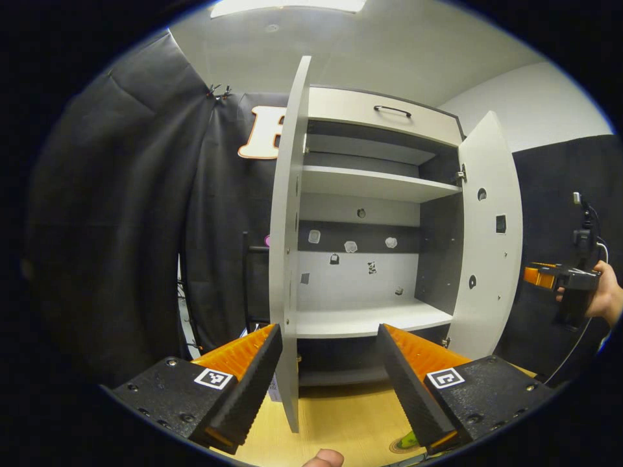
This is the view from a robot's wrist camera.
pixel (241,143) camera depth: 72 cm
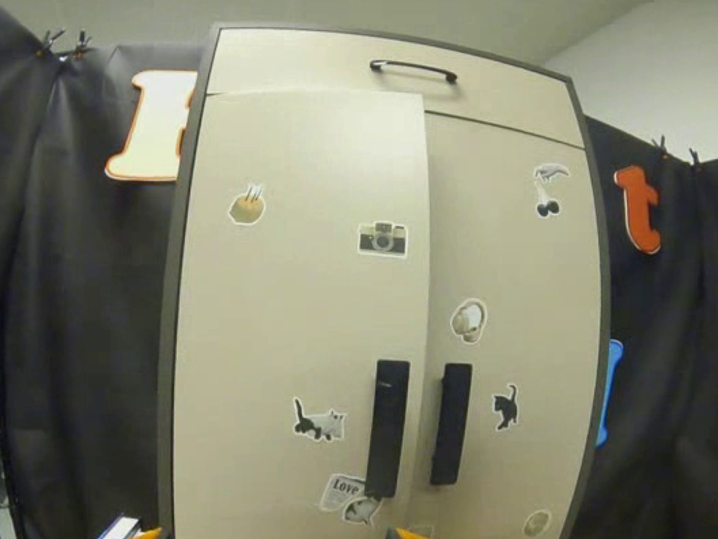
pixel (84,294) camera depth: 67 cm
